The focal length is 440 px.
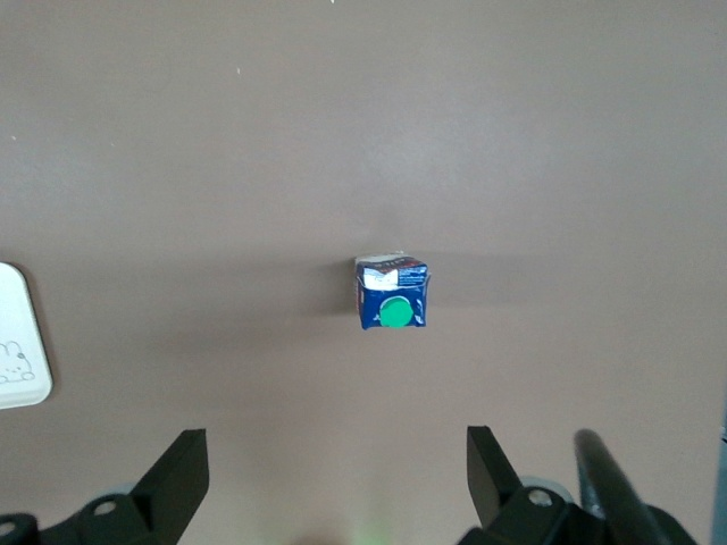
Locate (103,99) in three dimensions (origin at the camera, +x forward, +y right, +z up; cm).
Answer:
(59.7, -36.0, 24.0)

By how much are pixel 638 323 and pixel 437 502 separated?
0.43m

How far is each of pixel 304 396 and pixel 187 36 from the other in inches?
21.22

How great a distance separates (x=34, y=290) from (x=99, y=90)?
30.5cm

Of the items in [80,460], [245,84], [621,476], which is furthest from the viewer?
[80,460]

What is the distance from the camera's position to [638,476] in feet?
2.37

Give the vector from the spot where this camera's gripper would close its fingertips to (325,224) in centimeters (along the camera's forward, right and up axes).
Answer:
(47.2, -4.8, 13.2)

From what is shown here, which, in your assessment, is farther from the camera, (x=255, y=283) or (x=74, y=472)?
(x=74, y=472)

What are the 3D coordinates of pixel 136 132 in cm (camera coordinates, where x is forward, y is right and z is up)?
(60.6, -31.9, 19.8)

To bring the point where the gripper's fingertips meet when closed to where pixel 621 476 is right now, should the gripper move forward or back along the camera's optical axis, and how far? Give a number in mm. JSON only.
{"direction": "forward", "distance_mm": 22}

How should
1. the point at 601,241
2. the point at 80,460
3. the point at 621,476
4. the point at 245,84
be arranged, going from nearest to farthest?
the point at 621,476, the point at 245,84, the point at 601,241, the point at 80,460

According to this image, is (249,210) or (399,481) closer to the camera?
(249,210)

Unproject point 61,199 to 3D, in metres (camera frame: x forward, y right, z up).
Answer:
(0.620, -0.433, 0.107)

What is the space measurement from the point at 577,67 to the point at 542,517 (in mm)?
662

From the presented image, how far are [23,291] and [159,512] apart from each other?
68.4cm

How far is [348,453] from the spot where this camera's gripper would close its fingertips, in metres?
0.58

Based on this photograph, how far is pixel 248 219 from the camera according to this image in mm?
632

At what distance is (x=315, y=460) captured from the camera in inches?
27.66

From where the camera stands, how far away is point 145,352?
2.176 ft

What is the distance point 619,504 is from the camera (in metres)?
0.15

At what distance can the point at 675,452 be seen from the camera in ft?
2.35

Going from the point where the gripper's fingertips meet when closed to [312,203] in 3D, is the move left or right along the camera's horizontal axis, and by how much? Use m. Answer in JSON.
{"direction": "left", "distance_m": 0.066}

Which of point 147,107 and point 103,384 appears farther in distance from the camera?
point 103,384

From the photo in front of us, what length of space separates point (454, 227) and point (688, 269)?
0.37 metres

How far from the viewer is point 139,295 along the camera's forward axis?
25.50 inches

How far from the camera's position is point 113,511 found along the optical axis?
10.2 cm

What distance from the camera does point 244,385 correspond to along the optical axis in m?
0.68
